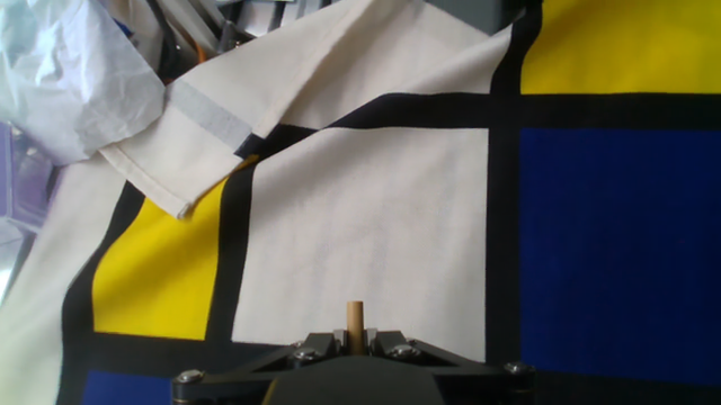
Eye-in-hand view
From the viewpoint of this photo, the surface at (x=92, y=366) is 14 inches away.
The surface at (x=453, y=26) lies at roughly 15 inches from the camera.
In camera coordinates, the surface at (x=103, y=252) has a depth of 14 inches.
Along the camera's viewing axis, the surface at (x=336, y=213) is 14 inches out.
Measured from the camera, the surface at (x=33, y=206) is 15 inches away.
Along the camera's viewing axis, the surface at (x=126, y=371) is 14 inches out.
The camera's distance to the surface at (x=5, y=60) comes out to 14 inches.
